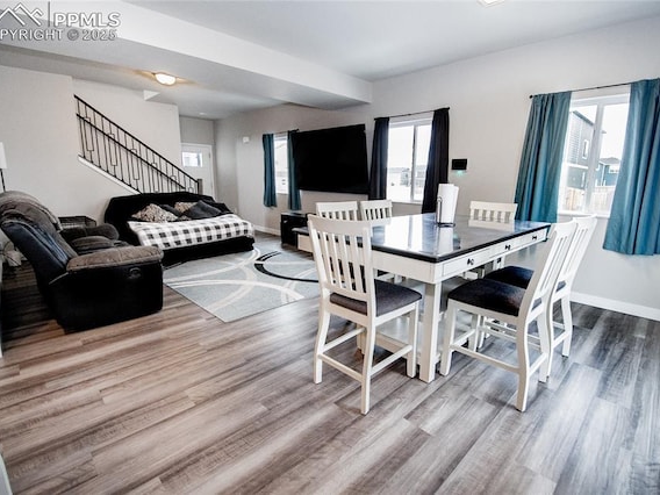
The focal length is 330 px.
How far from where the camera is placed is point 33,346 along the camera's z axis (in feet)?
8.34

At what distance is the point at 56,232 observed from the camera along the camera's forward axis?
2.83m

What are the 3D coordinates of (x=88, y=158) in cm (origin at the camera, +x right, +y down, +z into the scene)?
(-428, -158, 614)

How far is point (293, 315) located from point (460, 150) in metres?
2.89

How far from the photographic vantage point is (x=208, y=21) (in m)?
3.18

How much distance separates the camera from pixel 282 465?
1.50 meters

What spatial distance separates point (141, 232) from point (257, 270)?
5.39ft

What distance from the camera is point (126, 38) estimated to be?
2892mm

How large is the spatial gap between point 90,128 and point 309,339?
6003 millimetres

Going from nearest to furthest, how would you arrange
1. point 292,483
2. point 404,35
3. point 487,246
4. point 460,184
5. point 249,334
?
1. point 292,483
2. point 487,246
3. point 249,334
4. point 404,35
5. point 460,184

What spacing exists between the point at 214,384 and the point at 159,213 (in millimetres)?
4177

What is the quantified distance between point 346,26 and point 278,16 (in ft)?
2.12

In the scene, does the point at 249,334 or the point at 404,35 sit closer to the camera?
the point at 249,334

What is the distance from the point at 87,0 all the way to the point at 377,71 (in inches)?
123

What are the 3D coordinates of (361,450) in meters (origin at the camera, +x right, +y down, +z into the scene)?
(0.15, 0.96, 1.57)

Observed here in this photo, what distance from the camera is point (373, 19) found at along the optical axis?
119 inches

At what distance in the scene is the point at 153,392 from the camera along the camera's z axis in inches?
79.7

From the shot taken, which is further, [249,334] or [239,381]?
[249,334]

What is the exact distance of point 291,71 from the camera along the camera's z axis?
158 inches

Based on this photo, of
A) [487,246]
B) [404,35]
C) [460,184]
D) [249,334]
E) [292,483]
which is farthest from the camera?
[460,184]

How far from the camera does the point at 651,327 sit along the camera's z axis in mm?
2824

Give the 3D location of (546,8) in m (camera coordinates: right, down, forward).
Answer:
(1.83, -2.01, 2.71)

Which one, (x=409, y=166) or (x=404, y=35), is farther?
(x=409, y=166)
